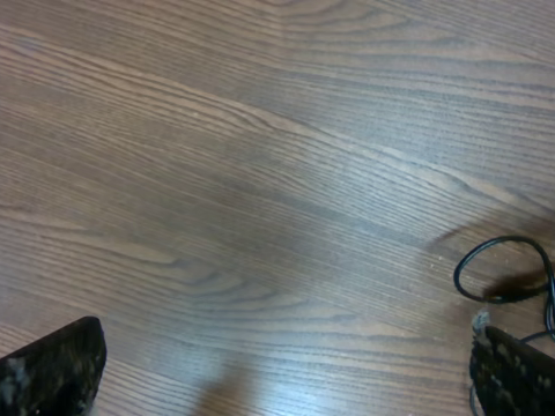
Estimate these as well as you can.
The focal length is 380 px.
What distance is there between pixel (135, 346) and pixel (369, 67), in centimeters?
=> About 35.7 cm.
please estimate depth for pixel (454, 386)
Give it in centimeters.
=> It's roughly 36.6 cm from the lens.
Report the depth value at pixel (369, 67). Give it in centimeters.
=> About 35.1 cm from the camera.
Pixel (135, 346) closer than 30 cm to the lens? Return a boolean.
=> false
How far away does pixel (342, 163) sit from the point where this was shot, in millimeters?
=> The depth is 358 mm.
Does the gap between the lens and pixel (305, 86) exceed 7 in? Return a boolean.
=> true
